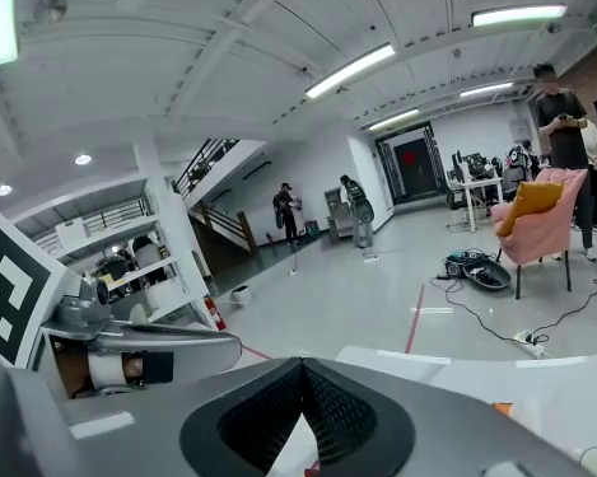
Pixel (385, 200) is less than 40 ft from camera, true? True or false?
true
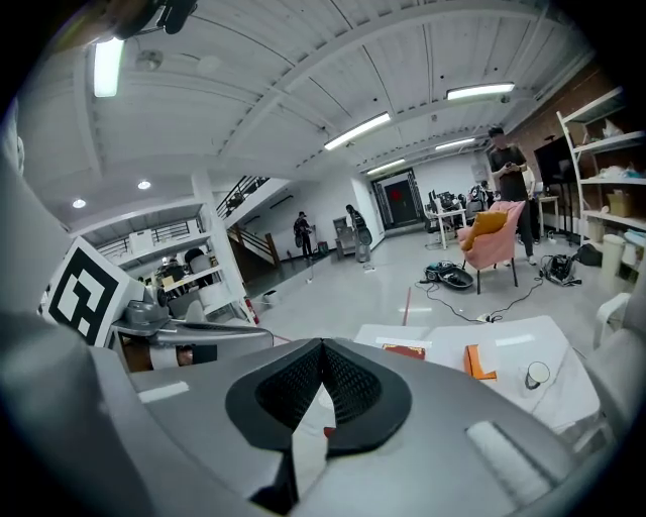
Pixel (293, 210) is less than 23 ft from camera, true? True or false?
true
